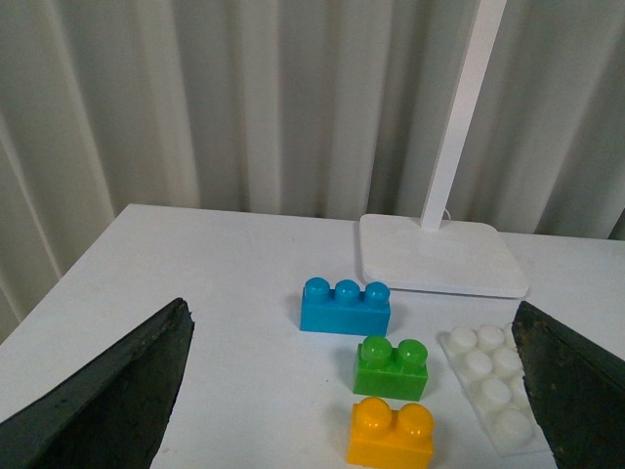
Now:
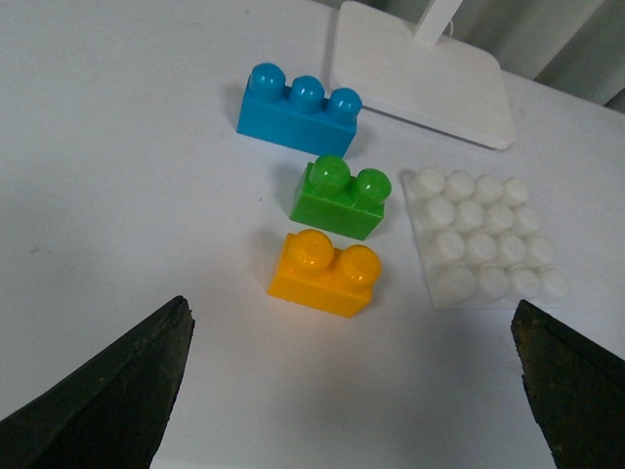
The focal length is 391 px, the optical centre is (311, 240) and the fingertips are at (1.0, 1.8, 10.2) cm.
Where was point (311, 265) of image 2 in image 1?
[376, 427]
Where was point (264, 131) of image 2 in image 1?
[320, 325]
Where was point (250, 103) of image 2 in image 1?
[307, 307]
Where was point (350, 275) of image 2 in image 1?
[409, 430]
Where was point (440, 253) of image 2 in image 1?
[489, 400]
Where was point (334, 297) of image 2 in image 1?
[400, 453]
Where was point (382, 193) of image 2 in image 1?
[420, 357]
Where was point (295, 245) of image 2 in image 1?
[360, 413]
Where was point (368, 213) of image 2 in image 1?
[415, 376]
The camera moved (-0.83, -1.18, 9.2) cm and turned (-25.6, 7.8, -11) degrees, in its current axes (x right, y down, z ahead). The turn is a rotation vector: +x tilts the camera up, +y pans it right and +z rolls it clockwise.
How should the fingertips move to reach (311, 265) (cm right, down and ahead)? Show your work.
Same point in image 1: (376, 427)
Lens distortion: small, but the point shifts too little to triangulate reliably
Estimated depth ≈ 23.0 cm
Right of the camera = (x - centre x) * depth / focal length = (311 - 311) * 23.0 / 391 = 0.0 cm
Down from the camera = (y - centre y) * depth / focal length = (265 - 240) * 23.0 / 391 = 1.5 cm
From the fingertips = (right, down, depth) - fingertips = (0.0, 1.5, 23.0) - (1.0, 1.8, 10.2) = (-1.0, -0.3, 12.8) cm
Would the fingertips close on that exact spot? no
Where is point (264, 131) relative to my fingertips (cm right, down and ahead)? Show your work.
Same point in image 1: (320, 325)
Lens distortion: small, but the point shifts too little to triangulate reliably
Estimated depth ≈ 32.8 cm
Right of the camera = (x - centre x) * depth / focal length = (264 - 311) * 32.8 / 391 = -3.9 cm
Down from the camera = (y - centre y) * depth / focal length = (131 - 240) * 32.8 / 391 = -9.1 cm
From the fingertips = (right, down, depth) - fingertips = (-3.9, -9.1, 32.8) - (1.0, 1.8, 10.2) = (-4.9, -10.9, 22.6) cm
Would the fingertips close on that exact spot? no
